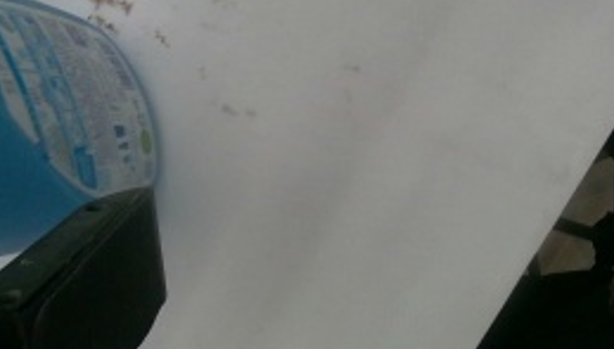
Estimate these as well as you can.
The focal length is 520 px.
The printed label near <72, 93> has a depth from the camera of 17.2 cm.
The estimated depth of the spot at <276, 51> from the camera is 23.8 cm.
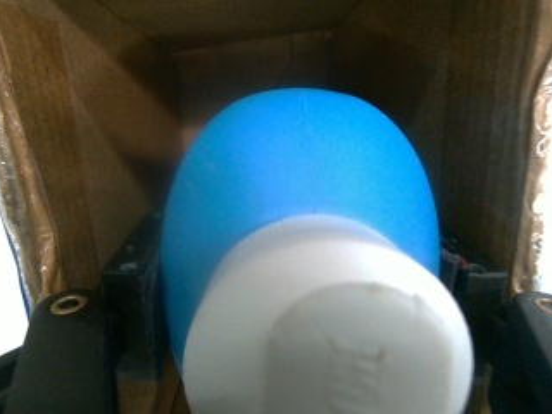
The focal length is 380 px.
The spot at <185, 256> has a depth from the camera of 7.3 cm.
The estimated depth of the spot at <473, 69> from the camera is 8.5 cm.
